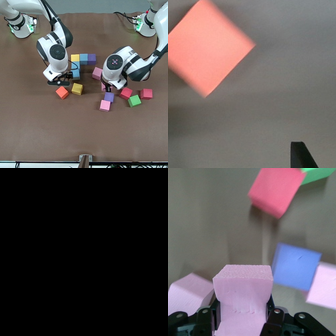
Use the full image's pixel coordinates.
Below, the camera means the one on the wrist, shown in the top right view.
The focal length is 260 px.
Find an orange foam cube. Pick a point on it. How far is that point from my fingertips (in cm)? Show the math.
Where the fingertips would meet: at (214, 147), depth ~ 16.4 cm
Orange foam cube: at (204, 45), depth ~ 22.3 cm
Forward = object depth - fingertip depth = 22.3 - 16.4 = 5.9 cm
Right of the fingertips ~ -1.3 cm
Down from the fingertips ~ -6.6 cm
Total distance = sqrt(forward**2 + right**2 + down**2) = sqrt(5.9**2 + (-1.3)**2 + (-6.6)**2) = 8.9 cm
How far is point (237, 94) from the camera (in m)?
0.294
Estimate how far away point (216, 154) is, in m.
0.302
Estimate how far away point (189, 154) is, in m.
0.298
